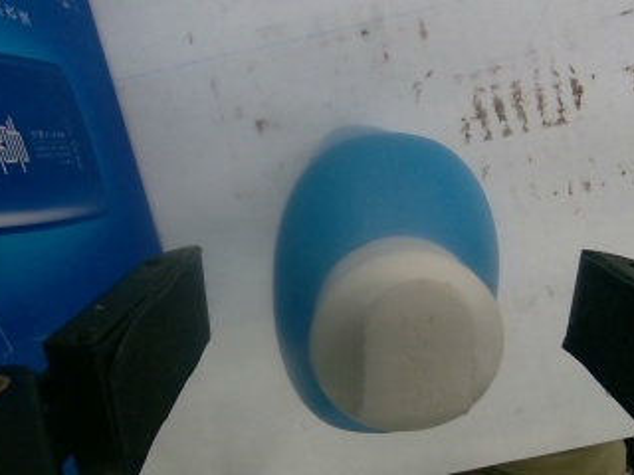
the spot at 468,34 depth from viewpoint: 231 mm
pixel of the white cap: 405,343
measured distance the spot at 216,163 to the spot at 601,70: 225 mm
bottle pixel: 379,208
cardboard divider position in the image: can't see any cardboard divider
